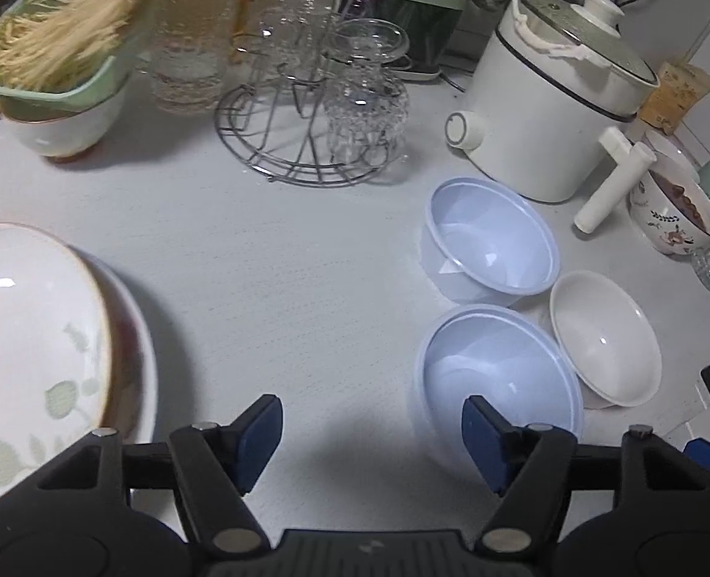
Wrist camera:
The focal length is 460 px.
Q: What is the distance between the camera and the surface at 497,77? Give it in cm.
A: The surface at 497,77 sits about 38.6 cm away.
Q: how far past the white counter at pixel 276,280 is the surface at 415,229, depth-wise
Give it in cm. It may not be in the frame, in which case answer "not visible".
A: Around 6.5 cm, I think.
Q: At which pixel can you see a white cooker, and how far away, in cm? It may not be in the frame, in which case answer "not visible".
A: 545,116, 36.8 cm
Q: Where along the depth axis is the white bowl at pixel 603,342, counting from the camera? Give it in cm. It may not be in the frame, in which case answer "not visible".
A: The camera is 34.9 cm from the white bowl at pixel 603,342.
